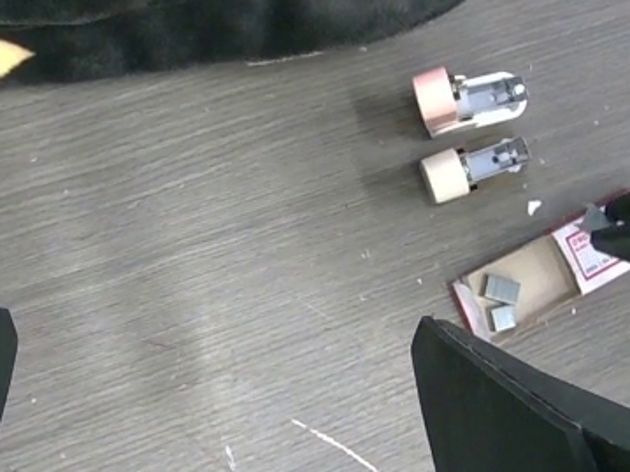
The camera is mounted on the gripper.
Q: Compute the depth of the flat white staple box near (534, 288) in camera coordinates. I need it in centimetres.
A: 40.2 centimetres.
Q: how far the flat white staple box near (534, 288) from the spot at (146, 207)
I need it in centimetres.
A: 21.9 centimetres.
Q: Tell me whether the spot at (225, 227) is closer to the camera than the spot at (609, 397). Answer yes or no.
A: Yes.
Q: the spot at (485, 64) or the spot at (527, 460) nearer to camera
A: The spot at (527, 460).
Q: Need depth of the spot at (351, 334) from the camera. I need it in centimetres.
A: 36.8 centimetres.
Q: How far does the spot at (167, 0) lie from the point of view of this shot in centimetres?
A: 30.3 centimetres.
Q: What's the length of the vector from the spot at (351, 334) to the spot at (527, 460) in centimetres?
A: 26.9 centimetres.
